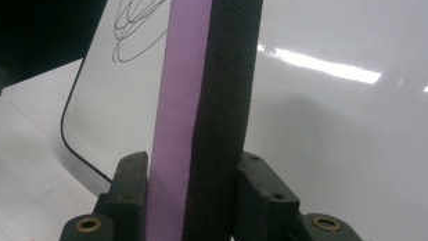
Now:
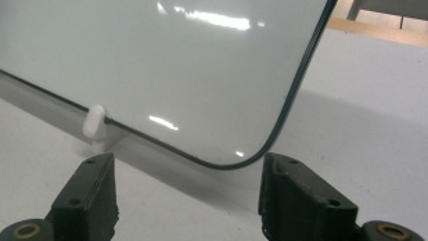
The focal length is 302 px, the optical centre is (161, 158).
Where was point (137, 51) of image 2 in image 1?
out of view
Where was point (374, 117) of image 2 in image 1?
out of view
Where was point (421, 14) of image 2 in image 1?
out of view
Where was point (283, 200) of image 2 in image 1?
on the gripper
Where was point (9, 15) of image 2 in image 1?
hidden
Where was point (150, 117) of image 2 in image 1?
out of view
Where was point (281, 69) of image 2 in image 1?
out of view
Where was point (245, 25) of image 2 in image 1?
out of view
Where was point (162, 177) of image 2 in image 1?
out of view
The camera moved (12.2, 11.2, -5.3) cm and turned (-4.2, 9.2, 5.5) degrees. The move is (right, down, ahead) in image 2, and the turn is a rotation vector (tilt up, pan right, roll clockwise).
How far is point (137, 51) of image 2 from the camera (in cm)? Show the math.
Same point in image 1: out of view, so can't triangulate
Depth ≈ 19.6 cm
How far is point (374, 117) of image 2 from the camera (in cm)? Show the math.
Same point in image 1: out of view, so can't triangulate
Depth ≈ 24.5 cm
